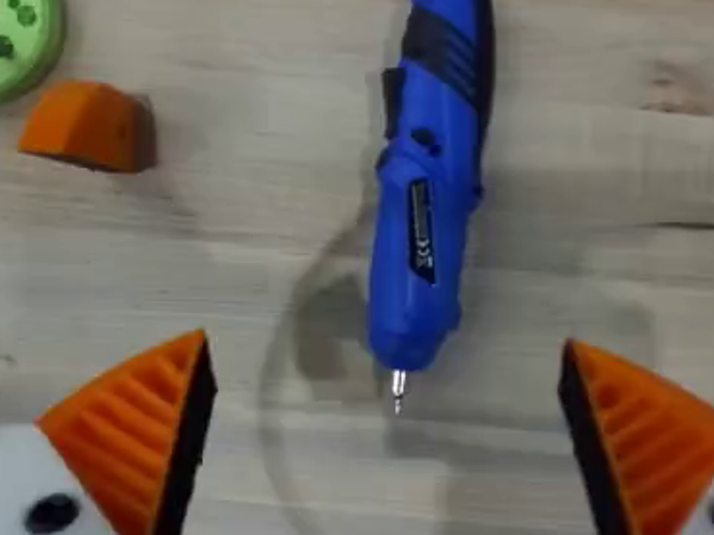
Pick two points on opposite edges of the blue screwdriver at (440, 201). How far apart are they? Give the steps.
Real size ≈ 4.9 cm
Edges: (380, 197), (479, 204)
Size in pixels = √((479 - 380)² + (204 - 197)²) = 99 px
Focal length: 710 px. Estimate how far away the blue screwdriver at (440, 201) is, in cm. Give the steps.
Distance = focal length × real size / size in pixels = 710 × 4.9 / 99 = 35.1 cm
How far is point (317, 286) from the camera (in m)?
0.39
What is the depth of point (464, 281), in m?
0.39
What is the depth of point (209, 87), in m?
0.37
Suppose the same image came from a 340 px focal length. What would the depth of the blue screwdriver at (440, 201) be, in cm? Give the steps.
Distance = focal length × real size / size in pixels = 340 × 4.9 / 99 = 16.8 cm
